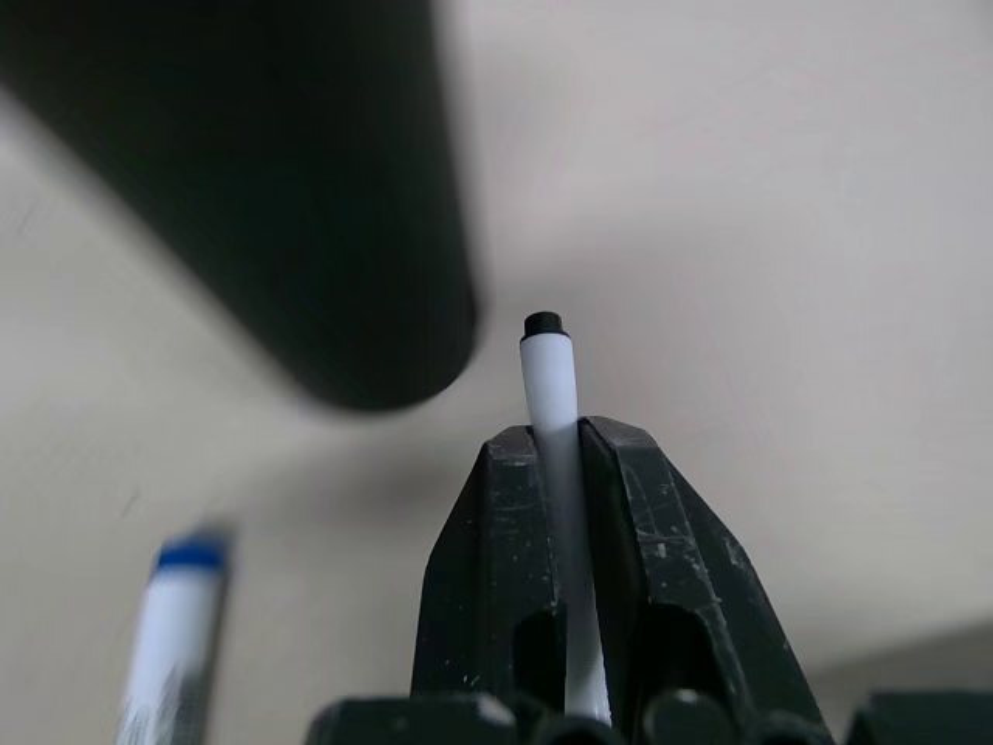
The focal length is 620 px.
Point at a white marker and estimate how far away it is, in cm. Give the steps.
Location: (163, 710)
Opposite edges: (137, 634), (212, 647)
Size in pixels = √((212 − 137)² + (647 − 634)²) = 76 px
True size ≈ 1.6 cm
Distance from the camera = focal length × true size / size in pixels = 620 × 1.6 / 76 = 13.1 cm
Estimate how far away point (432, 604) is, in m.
0.065
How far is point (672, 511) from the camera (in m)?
0.071
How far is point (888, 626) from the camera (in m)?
0.124
